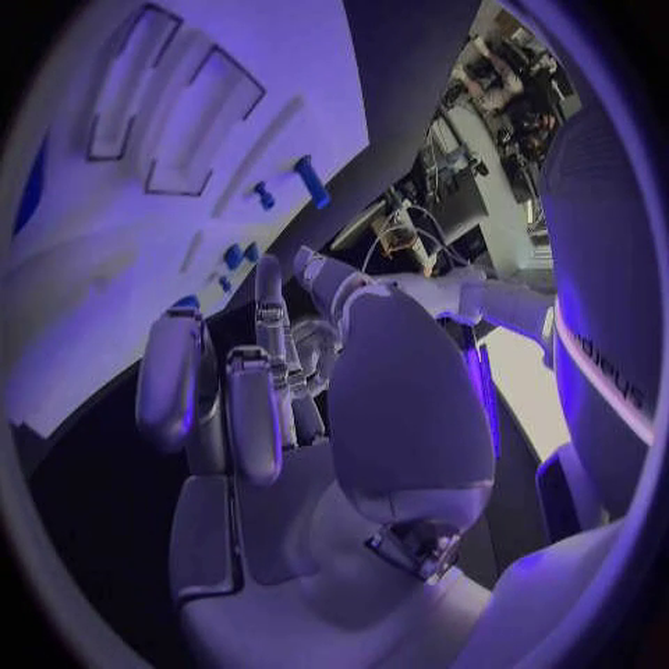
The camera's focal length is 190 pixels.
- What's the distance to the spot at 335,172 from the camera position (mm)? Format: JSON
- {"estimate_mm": 237}
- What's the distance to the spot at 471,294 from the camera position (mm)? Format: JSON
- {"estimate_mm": 363}
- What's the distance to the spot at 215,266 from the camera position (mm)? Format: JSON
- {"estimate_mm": 213}
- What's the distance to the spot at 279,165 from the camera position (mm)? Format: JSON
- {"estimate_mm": 145}
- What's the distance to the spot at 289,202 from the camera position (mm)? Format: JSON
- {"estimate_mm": 223}
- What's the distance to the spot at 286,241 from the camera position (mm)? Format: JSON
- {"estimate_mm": 353}
